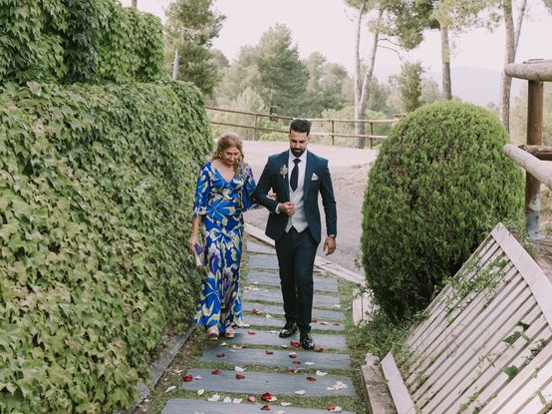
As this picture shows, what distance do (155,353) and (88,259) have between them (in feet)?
4.16

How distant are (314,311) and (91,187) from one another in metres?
3.52

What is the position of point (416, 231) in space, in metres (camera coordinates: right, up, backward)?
(1.09, -0.19, -5.33)

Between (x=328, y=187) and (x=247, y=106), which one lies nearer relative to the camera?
(x=328, y=187)

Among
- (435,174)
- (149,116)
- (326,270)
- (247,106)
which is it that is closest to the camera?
(435,174)

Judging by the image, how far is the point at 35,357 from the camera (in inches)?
136

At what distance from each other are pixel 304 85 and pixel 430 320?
61.9 meters

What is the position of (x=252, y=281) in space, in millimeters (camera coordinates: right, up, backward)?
(-293, -935, -8570)

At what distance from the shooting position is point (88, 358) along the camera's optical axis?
4.05 metres

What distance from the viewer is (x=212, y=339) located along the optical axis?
5995mm

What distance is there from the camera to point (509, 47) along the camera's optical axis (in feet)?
83.8

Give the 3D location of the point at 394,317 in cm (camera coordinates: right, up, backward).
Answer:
(100, -94, -585)

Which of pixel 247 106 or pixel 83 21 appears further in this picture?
pixel 247 106

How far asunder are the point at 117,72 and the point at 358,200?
7858mm

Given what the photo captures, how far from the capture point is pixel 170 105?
25.4 ft

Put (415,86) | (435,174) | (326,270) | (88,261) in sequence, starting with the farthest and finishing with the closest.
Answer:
(415,86) → (326,270) → (435,174) → (88,261)

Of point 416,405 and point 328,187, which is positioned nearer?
point 416,405

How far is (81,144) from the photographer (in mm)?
4884

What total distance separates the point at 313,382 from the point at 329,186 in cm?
172

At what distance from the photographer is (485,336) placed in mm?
3543

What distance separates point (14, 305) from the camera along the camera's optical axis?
11.1ft

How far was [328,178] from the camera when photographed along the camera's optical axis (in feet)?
19.7

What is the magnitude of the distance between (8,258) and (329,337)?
3.73m
